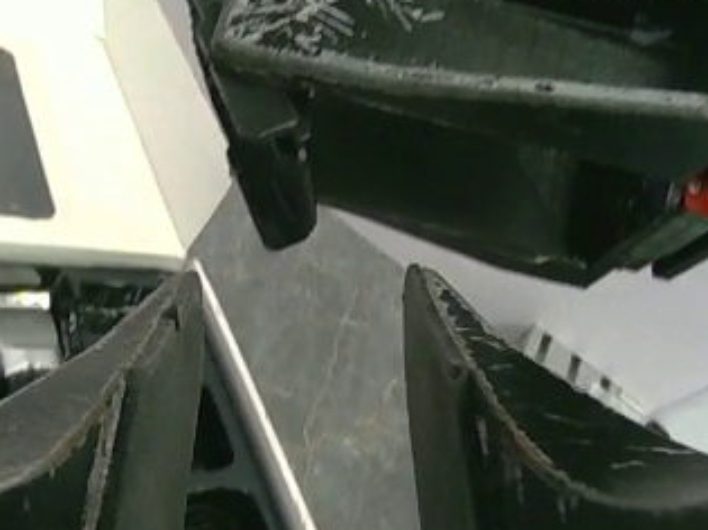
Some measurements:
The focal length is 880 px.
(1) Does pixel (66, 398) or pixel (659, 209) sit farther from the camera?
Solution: Pixel (659, 209).
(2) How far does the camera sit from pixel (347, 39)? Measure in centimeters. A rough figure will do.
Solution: 14 cm.
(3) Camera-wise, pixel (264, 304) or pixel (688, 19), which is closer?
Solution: Pixel (688, 19).
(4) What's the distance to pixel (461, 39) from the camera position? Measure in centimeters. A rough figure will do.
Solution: 14 cm.
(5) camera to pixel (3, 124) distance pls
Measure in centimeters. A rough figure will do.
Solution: 48 cm.
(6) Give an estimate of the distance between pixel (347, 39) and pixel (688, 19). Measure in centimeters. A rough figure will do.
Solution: 5 cm.
